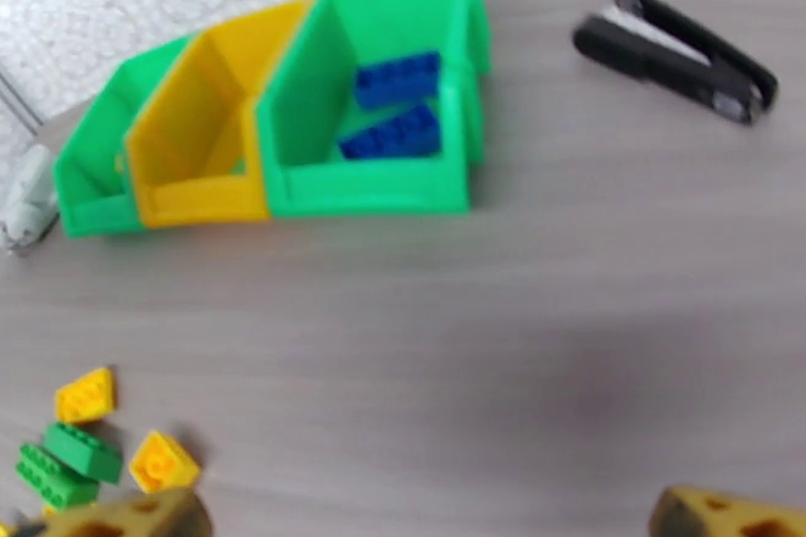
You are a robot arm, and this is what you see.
Question: Two claims: the black stapler is to the left of the blue lego located at (398, 79), or the black stapler is to the right of the blue lego located at (398, 79), from the camera's view. Which direction appears in the true claim: right or left? Format: JSON
Answer: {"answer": "right"}

Question: To centre the yellow lego located at (160, 464) by trimming the frame, which side should I trim, left or right? Format: JSON
Answer: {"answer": "right"}

Question: In the camera's view, shifting the gripper which way, right or left, would narrow the sideways gap to the black stapler? Format: JSON
Answer: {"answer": "right"}

Question: After rotating the image 360 degrees, is the green lego located at (93, 459) on the left or right of the blue lego located at (398, 79)? Format: JSON
Answer: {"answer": "left"}

Question: If the photo is rotated 90 degrees clockwise, which ends up farther right: the black stapler or the green lego located at (93, 459)? Format: JSON
Answer: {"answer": "the black stapler"}

Question: Pulling a blind down over this picture from the top, which disappears first: the black stapler or the yellow lego located at (160, 464)? Format: JSON
Answer: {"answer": "the black stapler"}

